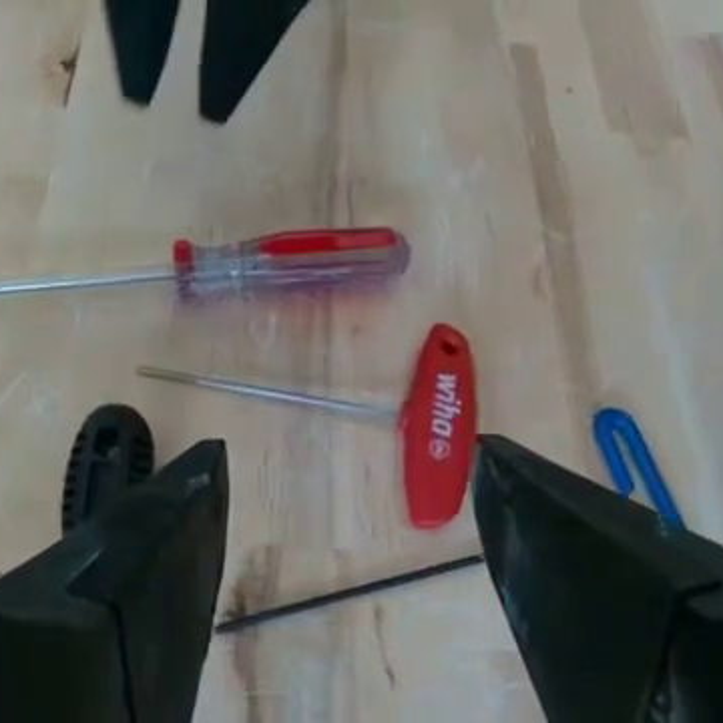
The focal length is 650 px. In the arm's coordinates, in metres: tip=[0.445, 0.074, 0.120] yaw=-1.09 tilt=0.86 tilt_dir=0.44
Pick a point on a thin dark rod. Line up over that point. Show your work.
Thin dark rod: pixel (342, 595)
Where the gripper would land: (299, 589)
Gap right in the image ≈ 0.015 m
Gap up in the image ≈ -0.001 m
Image right, in the arm's axes = (cos(yaw), sin(yaw)) = (cos(-1.09), sin(-1.09)) = (0.462, -0.887)
Image up, in the arm's axes = (-sin(yaw), cos(yaw)) = (0.887, 0.462)
Move = gap right · image right + gap up · image up = 0.015 · (0.462, -0.887) + (-0.001) · (0.887, 0.462) = (0.006, -0.014) m
New position = tip + move = (0.445, 0.074) + (0.006, -0.014) = (0.451, 0.060) m
Length of the move = √(0.006² + (-0.014)²) = 0.015 m
Lined up already (within 0.02 m)? 0.015 < 0.02, so yes
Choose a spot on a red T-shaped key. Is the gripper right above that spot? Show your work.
Red T-shaped key: pixel (436, 426)
Where the gripper would land: (299, 589)
Gap right in the image ≈ 0.048 m
Gap up in the image ≈ 0.053 m
Image right, in the arm's axes = (cos(yaw), sin(yaw)) = (cos(-1.09), sin(-1.09)) = (0.462, -0.887)
Image up, in the arm's axes = (-sin(yaw), cos(yaw)) = (0.887, 0.462)
Move = gap right · image right + gap up · image up = 0.048 · (0.462, -0.887) + 0.053 · (0.887, 0.462) = (0.069, -0.018) m
New position = tip + move = (0.445, 0.074) + (0.069, -0.018) = (0.514, 0.056) m
Length of the move = √(0.069² + (-0.018)²) = 0.071 m
Lined up (within 0.02 m)? 0.071 ≥ 0.02, so no
